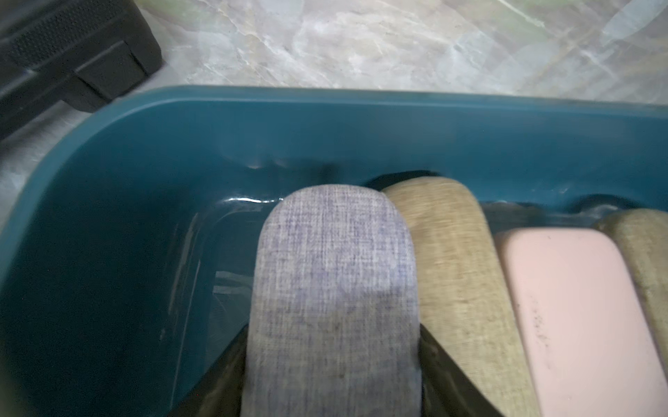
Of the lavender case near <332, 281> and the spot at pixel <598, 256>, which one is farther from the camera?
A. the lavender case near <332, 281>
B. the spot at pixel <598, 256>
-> B. the spot at pixel <598, 256>
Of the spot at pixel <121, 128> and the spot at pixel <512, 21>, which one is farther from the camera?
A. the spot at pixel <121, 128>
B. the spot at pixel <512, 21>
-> B. the spot at pixel <512, 21>
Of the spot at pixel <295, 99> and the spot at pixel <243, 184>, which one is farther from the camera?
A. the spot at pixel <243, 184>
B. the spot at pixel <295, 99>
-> A. the spot at pixel <243, 184>
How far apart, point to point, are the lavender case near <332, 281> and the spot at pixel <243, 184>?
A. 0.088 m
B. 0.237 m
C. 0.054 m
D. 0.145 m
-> A. 0.088 m
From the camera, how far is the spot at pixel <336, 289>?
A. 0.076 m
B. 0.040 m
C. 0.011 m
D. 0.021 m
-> A. 0.076 m
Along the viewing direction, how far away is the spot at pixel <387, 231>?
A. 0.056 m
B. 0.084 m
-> B. 0.084 m
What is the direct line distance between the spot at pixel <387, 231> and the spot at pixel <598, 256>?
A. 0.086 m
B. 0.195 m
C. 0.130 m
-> C. 0.130 m
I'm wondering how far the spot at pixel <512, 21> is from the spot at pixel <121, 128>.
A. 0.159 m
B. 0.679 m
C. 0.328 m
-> C. 0.328 m
